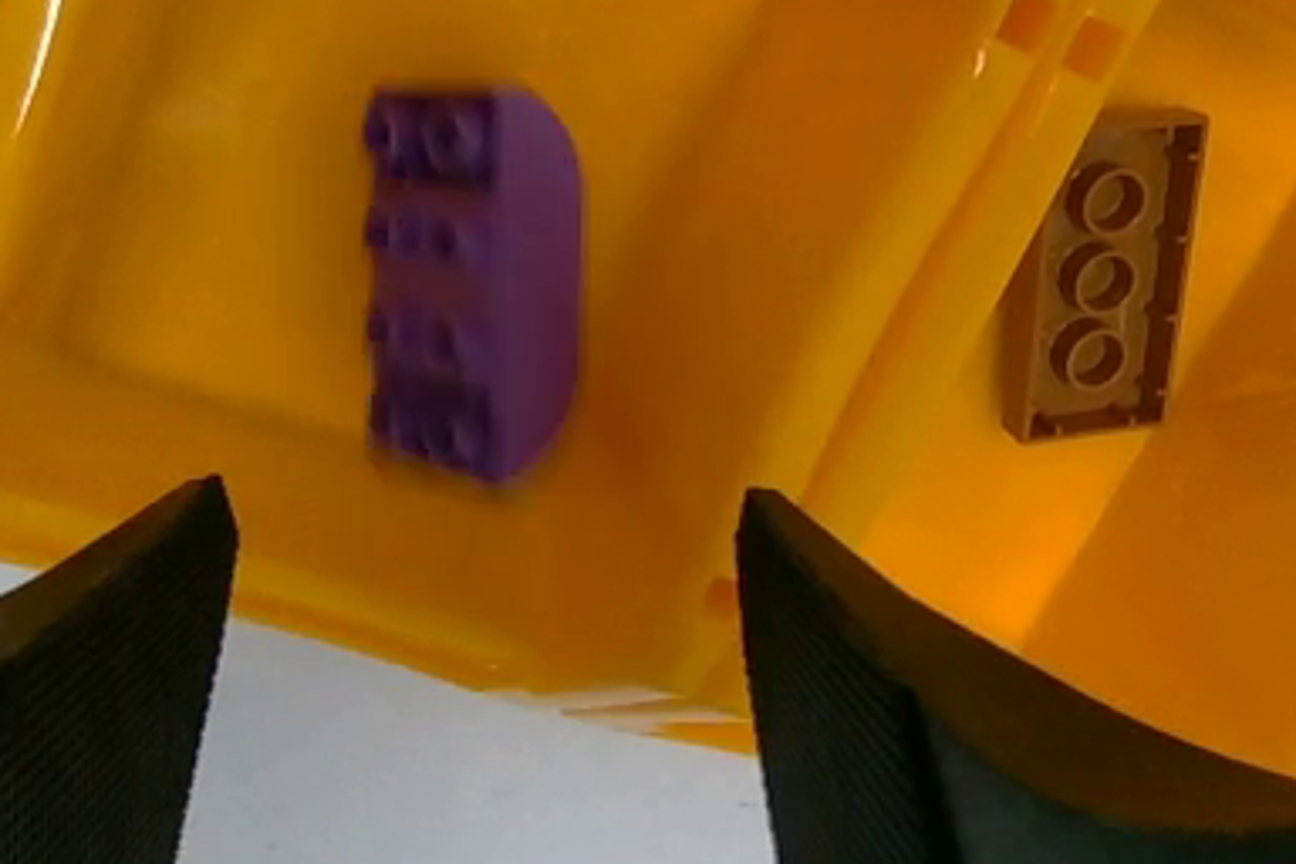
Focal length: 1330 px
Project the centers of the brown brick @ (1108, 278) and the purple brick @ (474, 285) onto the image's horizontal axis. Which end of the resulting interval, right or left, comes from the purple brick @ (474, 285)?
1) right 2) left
2)
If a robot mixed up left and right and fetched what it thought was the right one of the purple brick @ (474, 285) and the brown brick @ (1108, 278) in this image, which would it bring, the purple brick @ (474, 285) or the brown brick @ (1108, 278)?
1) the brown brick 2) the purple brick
2)
